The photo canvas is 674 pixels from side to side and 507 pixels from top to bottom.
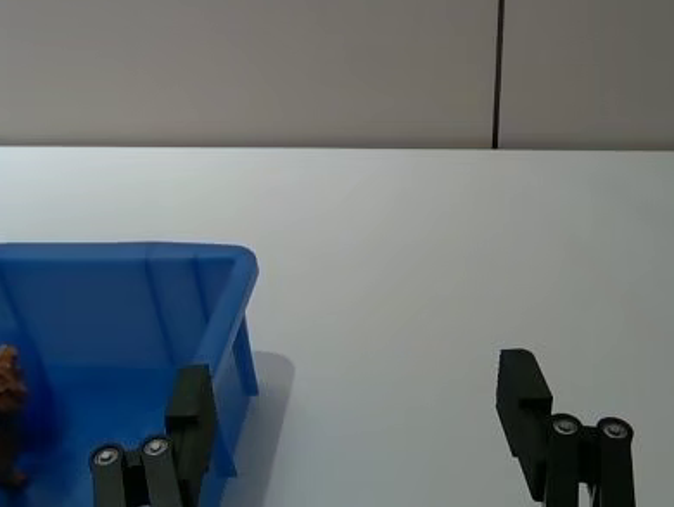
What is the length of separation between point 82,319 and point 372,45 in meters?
0.29

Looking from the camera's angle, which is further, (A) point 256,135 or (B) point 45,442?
(A) point 256,135

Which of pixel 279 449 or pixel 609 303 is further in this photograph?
pixel 609 303

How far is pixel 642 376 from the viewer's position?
0.33 m

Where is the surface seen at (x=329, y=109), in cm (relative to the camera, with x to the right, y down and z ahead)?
(-0.6, -11.4, 53.4)

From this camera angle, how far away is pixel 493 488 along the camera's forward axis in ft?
0.94

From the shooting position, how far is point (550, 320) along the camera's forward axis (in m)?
0.36

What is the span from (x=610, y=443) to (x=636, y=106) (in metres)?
0.41

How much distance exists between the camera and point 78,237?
0.46m

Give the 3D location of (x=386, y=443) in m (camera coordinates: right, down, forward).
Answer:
(0.022, 0.084, 0.307)

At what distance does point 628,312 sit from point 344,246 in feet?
0.55

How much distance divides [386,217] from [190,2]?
8.77 inches

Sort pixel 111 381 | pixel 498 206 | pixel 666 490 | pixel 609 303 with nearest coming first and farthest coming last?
pixel 666 490 → pixel 111 381 → pixel 609 303 → pixel 498 206

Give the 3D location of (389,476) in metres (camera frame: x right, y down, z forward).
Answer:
(0.022, 0.094, 0.294)

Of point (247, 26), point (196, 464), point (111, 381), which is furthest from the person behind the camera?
point (247, 26)

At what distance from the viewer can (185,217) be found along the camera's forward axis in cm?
47.3

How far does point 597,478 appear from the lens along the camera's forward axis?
0.487ft

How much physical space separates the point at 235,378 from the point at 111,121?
0.35 meters

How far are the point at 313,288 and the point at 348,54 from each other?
0.20 metres

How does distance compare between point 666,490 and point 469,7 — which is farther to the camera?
point 469,7

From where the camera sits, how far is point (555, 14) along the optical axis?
46.3 cm

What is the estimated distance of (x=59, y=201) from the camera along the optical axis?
0.50 meters

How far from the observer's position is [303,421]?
1.052 ft
